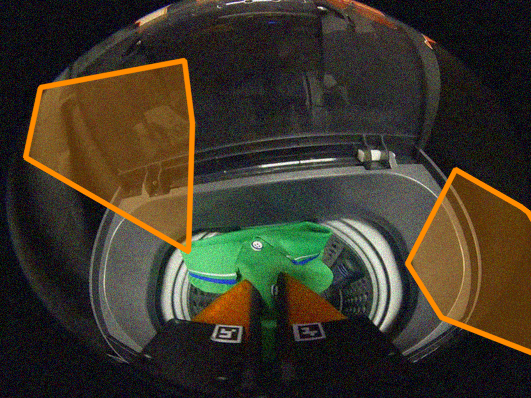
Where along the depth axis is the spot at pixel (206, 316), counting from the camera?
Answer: 7.9 centimetres
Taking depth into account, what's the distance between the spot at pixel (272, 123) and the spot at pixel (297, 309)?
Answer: 16.7 centimetres
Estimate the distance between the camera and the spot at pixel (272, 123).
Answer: 14.8 centimetres
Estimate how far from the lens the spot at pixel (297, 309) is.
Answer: 8.6 centimetres
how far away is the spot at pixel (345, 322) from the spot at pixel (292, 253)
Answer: 9.2 centimetres
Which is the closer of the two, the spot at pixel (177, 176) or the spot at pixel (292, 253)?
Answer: the spot at pixel (292, 253)
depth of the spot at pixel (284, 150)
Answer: 16.1 centimetres
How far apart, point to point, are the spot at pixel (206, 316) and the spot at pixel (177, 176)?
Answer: 15.8 centimetres
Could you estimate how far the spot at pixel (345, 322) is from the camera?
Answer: 6.0 centimetres
